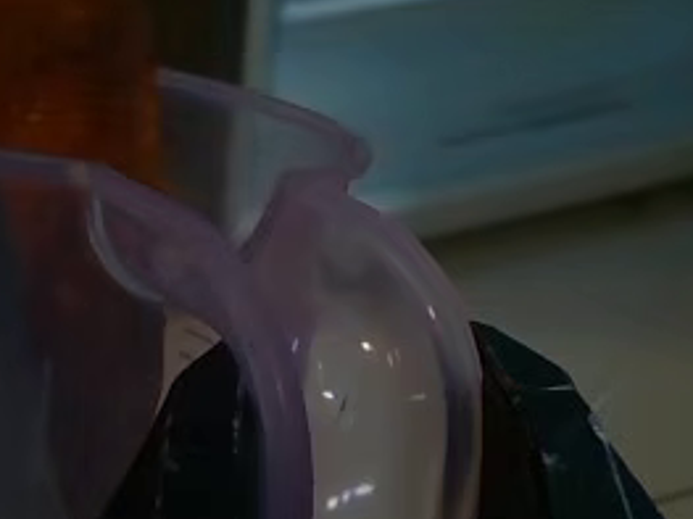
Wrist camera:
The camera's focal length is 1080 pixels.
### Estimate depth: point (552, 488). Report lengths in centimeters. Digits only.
7.7

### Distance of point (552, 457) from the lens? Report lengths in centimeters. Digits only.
8.0

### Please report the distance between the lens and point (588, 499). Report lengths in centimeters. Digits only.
7.7

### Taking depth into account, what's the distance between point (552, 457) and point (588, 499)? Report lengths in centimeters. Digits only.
0.4

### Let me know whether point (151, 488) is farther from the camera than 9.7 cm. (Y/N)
N

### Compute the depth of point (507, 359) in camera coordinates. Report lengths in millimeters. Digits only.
91

